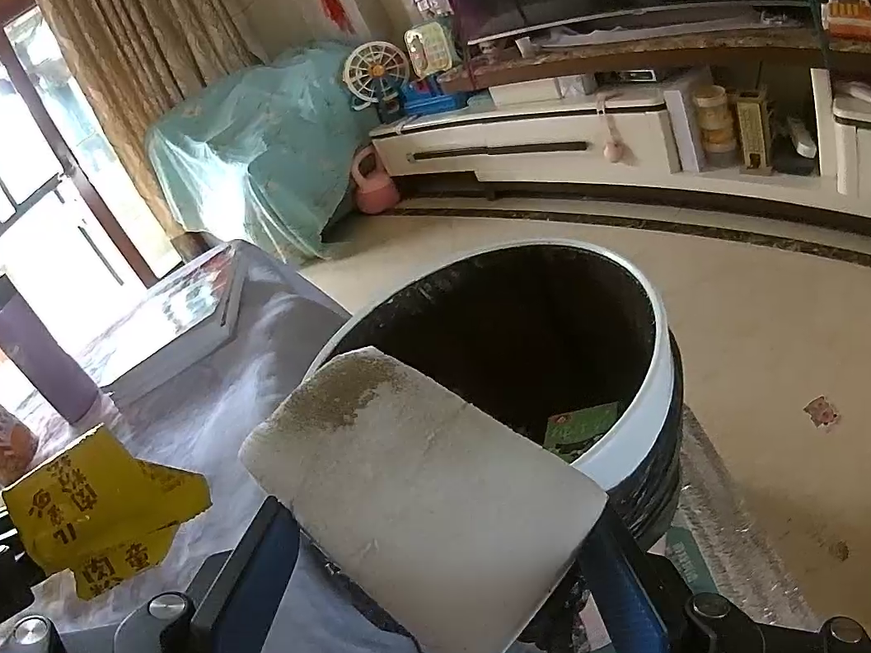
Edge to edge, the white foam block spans 4 cm.
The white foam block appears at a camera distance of 9 cm.
